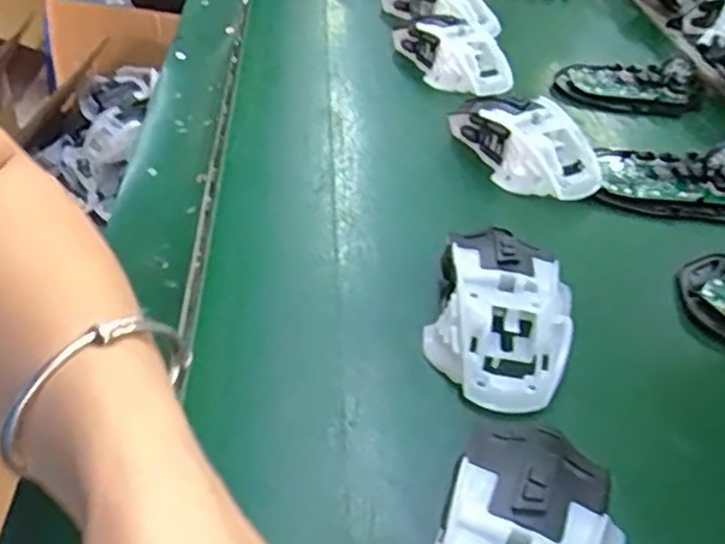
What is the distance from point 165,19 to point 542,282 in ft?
2.78

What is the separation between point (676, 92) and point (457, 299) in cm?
34.6

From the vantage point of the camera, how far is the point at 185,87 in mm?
524

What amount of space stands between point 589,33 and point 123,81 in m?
0.66

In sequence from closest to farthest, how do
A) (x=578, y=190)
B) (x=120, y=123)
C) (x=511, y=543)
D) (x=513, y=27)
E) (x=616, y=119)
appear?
(x=511, y=543), (x=578, y=190), (x=616, y=119), (x=513, y=27), (x=120, y=123)

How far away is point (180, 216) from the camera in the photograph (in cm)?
41.2

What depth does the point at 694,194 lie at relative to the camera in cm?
45.4

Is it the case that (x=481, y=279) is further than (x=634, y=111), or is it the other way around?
(x=634, y=111)

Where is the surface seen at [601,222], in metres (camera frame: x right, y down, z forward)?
(0.147, -0.031, 0.445)

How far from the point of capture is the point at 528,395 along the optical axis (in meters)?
0.32

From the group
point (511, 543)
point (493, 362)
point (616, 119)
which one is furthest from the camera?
point (616, 119)

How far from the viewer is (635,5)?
2.438ft

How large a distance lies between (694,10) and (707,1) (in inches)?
0.76

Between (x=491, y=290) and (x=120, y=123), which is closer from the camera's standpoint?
(x=491, y=290)

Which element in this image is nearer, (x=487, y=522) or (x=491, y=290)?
(x=487, y=522)

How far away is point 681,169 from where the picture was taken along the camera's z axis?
0.47m

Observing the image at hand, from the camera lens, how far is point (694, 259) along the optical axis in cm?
41.4

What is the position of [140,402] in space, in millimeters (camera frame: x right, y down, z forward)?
(-62, 36, 202)

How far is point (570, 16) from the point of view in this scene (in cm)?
73.6

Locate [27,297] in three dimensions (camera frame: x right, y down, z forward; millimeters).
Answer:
(-110, 9, 238)

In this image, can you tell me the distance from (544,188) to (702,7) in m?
0.33

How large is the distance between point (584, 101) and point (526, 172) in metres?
0.14

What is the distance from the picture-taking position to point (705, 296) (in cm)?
38.1
